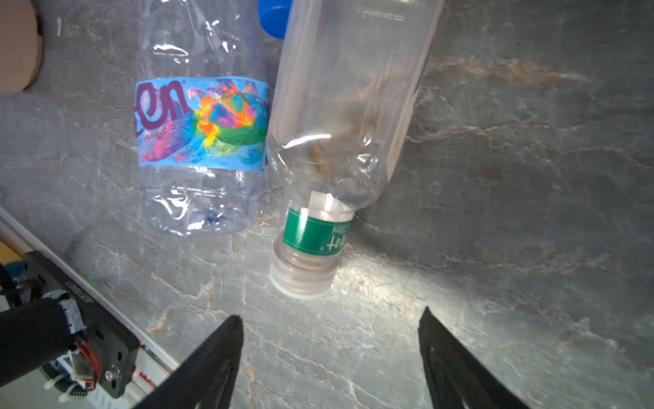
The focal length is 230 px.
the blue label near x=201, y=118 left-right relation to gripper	left
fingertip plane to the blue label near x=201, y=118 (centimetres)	7.0
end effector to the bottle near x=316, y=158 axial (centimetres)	4.1
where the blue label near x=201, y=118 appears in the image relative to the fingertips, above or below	above
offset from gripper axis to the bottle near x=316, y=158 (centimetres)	left 0.5 and up 5.5
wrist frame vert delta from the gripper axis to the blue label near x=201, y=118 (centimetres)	up 6.7
